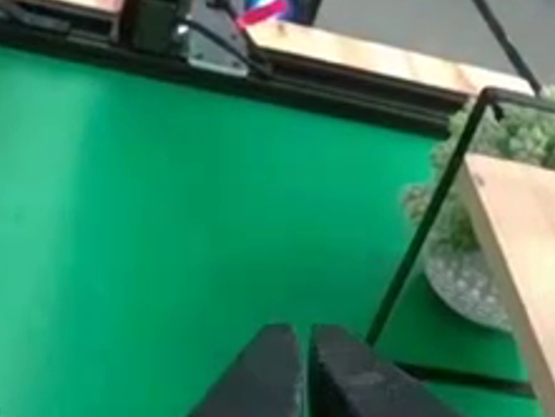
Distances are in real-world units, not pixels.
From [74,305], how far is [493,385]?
24.8cm

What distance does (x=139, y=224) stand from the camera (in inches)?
20.43

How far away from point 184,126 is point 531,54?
3.137m

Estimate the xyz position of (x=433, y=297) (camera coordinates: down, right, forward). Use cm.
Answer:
(5.8, 10.0, 53.7)

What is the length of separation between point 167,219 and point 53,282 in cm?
10.0

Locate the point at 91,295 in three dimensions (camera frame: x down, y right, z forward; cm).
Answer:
(4.9, -10.5, 45.6)

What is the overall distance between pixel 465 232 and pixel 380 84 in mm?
294

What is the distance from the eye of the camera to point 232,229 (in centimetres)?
54.1

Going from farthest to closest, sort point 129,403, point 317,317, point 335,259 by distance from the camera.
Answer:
point 335,259, point 317,317, point 129,403

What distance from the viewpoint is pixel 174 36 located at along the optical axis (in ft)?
2.218

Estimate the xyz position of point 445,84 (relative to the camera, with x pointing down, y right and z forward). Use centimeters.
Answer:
(-12.1, 16.4, 81.5)

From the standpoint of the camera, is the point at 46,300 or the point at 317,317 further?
the point at 317,317

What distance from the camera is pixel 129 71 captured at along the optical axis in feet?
2.212

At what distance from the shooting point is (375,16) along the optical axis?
338.2cm

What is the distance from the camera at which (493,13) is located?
12.512ft

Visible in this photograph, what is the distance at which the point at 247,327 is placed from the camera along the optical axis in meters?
0.470

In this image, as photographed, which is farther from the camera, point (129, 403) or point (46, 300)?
point (46, 300)

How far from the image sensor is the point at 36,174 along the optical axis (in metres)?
0.532

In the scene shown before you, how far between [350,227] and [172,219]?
129 mm

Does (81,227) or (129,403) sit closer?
(129,403)

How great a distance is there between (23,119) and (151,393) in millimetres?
260

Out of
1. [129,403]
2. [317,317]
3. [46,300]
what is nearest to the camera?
[129,403]

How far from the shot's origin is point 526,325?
0.300 meters
